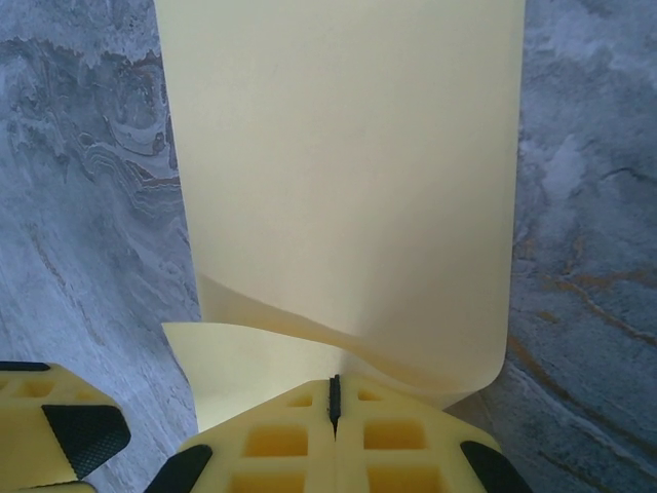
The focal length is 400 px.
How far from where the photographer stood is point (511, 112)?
0.068 m

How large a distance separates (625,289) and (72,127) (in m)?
0.224

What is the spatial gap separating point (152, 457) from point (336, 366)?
153mm

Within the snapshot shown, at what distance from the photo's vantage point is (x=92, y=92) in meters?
0.171

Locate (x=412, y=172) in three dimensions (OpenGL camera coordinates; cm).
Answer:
(1.7, 1.5, -8.1)

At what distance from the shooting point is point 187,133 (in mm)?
130

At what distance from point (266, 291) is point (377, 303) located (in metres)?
0.038

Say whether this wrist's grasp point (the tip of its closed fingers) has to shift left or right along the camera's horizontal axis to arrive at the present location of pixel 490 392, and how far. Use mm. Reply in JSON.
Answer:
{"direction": "right", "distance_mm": 31}

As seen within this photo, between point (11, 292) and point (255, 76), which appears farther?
point (11, 292)

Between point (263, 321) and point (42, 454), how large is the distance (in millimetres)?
82

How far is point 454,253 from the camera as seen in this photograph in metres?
0.078

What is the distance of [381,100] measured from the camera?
0.270 ft

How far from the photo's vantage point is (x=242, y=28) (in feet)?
0.340

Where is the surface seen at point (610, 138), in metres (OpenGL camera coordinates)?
(0.042, 0.016, -0.060)

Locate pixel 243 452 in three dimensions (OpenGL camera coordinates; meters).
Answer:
(-0.014, -0.033, -0.065)

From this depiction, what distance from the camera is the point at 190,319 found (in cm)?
15.0

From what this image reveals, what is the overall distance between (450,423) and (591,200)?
0.043 m

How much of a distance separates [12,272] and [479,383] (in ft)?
1.243

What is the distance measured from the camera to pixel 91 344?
0.228m

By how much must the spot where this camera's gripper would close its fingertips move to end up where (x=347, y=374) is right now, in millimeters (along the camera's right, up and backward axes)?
(3, 4, -7)

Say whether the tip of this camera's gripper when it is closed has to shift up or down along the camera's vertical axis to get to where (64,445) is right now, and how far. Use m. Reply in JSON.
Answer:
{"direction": "down", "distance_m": 0.028}

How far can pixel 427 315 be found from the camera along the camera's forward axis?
84 millimetres

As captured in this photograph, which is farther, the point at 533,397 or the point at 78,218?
the point at 78,218

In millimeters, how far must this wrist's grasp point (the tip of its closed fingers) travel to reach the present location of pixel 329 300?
23

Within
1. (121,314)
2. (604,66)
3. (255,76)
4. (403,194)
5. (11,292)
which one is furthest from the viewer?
(11,292)

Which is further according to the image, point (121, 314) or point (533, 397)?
point (121, 314)

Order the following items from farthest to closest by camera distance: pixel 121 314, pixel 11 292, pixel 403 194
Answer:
pixel 11 292, pixel 121 314, pixel 403 194
